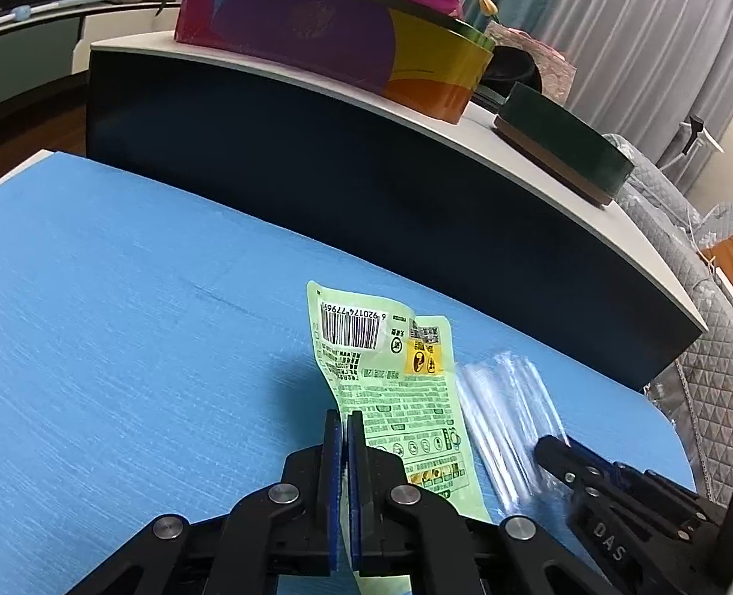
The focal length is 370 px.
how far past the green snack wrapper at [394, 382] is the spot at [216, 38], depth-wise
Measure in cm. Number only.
5.7

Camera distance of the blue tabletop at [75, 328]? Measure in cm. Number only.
13.6

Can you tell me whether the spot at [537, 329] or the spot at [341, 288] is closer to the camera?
spot at [341, 288]

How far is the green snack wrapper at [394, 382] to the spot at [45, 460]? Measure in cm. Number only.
15.2

